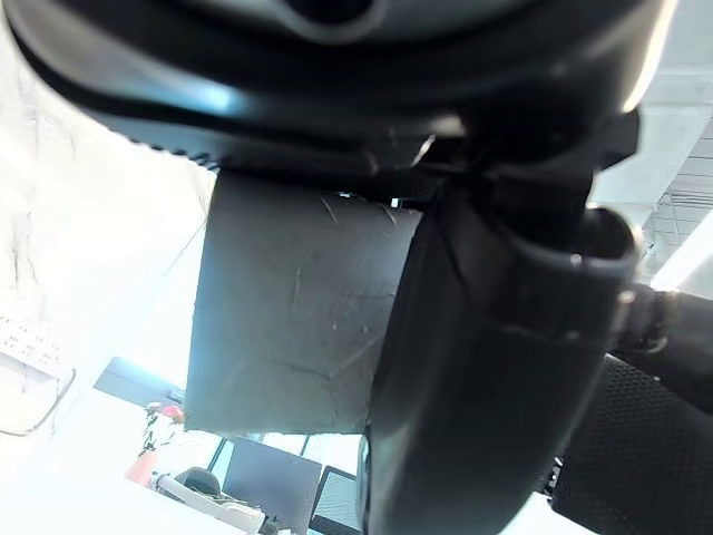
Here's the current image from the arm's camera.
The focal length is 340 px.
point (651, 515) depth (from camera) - 13.4 cm
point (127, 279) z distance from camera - 92.7 cm
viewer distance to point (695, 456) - 13.5 cm
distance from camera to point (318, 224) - 7.3 cm
